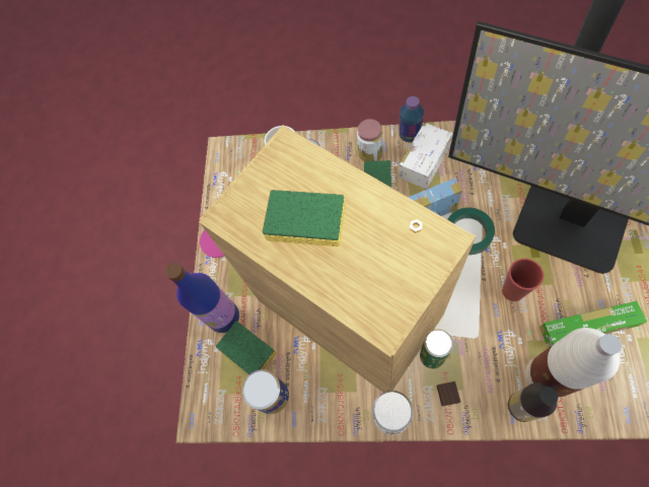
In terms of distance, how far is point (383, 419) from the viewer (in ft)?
3.02

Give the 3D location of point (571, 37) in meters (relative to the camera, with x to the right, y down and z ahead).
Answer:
(1.173, -0.980, 2.392)

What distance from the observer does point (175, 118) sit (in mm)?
2448

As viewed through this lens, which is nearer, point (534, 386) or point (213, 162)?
point (534, 386)

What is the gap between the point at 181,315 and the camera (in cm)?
203.8

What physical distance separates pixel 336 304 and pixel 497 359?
0.51m

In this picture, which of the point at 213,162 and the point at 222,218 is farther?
the point at 213,162

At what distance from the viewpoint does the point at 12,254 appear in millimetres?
2238

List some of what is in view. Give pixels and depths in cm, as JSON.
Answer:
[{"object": "box", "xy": [596, 321], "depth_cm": 102.1}, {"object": "sponge", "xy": [304, 217], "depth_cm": 72.7}, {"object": "can", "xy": [436, 348], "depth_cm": 93.8}, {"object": "bottle", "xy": [576, 361], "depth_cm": 79.2}]

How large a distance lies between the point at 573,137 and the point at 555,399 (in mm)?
456

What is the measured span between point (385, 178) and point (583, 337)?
0.58m

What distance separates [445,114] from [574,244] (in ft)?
4.31

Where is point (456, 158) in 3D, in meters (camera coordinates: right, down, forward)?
(0.292, -0.187, 1.112)

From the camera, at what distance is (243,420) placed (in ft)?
3.45

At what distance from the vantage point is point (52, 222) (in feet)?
7.49

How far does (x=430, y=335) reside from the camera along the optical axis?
0.95 meters

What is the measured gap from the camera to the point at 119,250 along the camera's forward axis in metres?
2.19

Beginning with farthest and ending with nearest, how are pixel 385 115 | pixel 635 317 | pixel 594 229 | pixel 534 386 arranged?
pixel 385 115 → pixel 594 229 → pixel 635 317 → pixel 534 386
